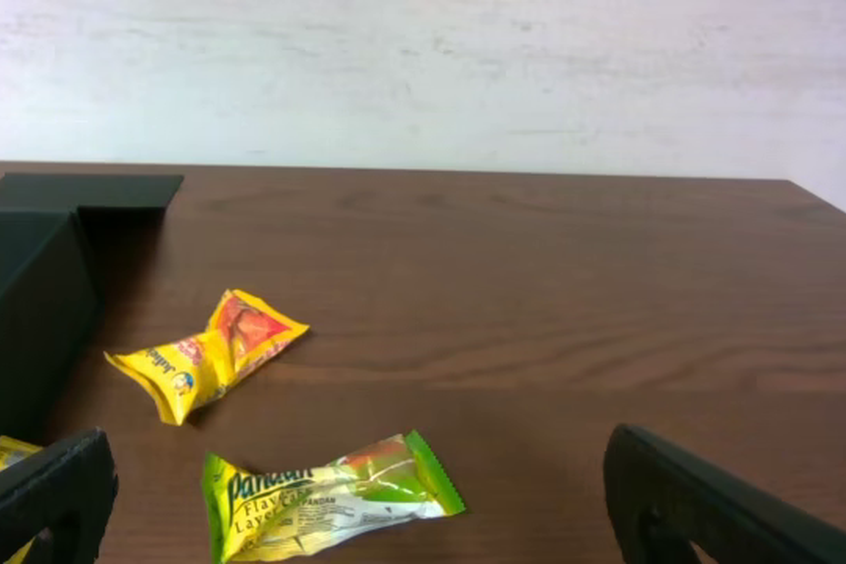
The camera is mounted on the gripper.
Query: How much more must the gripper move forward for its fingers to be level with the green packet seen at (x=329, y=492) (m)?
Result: Something like 0.109 m.
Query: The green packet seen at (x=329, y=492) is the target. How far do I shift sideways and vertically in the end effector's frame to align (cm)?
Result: It's 1.1 cm to the left and 12.4 cm down in the gripper's frame.
